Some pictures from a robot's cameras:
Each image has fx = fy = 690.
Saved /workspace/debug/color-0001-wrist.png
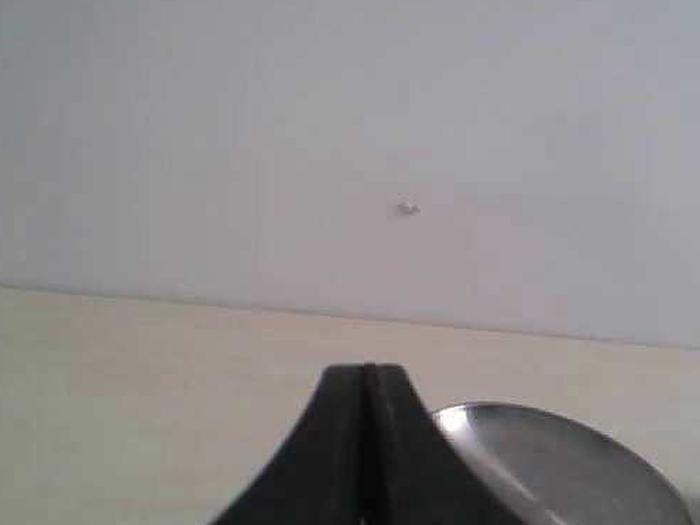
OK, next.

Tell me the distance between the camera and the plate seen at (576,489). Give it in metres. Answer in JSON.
{"value_m": 0.511}
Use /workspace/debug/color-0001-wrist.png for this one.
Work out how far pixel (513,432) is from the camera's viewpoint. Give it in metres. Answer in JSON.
{"value_m": 0.549}
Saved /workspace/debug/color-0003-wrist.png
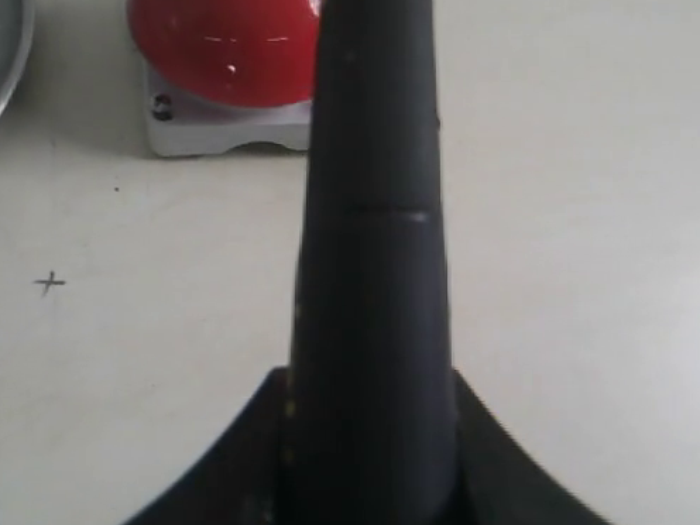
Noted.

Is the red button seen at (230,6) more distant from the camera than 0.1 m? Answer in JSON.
{"value": true}
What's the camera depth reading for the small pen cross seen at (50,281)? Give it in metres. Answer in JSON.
{"value_m": 0.251}
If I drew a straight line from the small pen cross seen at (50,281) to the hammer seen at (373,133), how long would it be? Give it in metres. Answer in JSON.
{"value_m": 0.195}
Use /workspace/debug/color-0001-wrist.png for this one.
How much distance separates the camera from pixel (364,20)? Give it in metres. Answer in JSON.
{"value_m": 0.605}
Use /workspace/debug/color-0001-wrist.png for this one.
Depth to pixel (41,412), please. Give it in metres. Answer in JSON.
{"value_m": 0.508}
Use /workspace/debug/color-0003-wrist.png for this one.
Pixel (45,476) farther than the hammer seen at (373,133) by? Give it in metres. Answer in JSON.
{"value_m": 0.137}
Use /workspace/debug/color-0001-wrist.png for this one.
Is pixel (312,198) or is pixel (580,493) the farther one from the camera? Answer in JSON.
{"value": "pixel (312,198)"}
